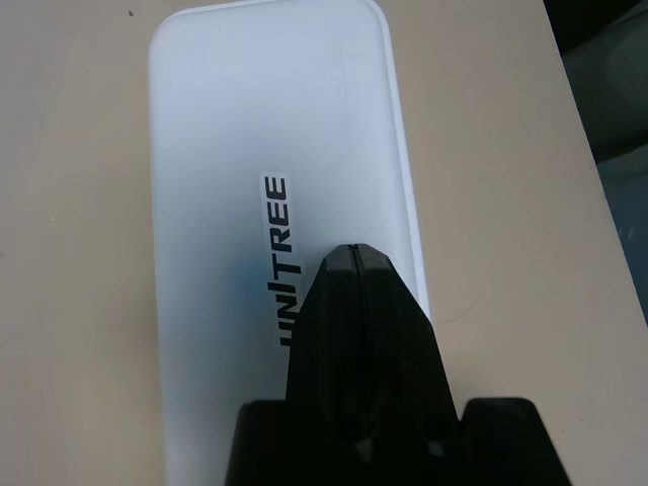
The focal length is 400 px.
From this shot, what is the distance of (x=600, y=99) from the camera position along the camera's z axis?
11.65 inches

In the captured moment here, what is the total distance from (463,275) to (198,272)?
0.299 feet

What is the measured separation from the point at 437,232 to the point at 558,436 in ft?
0.266

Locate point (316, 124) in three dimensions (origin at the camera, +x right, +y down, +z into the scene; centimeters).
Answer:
(-0.3, -3.9, 12.8)

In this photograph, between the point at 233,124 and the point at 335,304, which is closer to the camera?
the point at 335,304

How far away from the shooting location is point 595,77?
29.8 centimetres

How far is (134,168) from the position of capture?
0.139 metres

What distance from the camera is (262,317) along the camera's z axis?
0.387 ft

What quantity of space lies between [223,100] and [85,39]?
5.3cm

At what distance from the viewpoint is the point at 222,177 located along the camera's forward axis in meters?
0.125

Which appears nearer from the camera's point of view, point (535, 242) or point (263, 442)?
point (263, 442)

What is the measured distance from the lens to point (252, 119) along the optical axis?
128mm

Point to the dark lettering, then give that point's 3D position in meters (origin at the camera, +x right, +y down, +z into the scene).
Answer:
[278,258], at (-0.014, 0.004, 0.120)

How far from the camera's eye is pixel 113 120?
0.447 ft

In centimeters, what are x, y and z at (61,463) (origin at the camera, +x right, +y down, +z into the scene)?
(-7.3, 6.1, 11.1)

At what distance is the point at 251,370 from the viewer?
0.116 metres

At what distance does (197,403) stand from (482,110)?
0.142 metres

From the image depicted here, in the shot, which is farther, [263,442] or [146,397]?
[146,397]
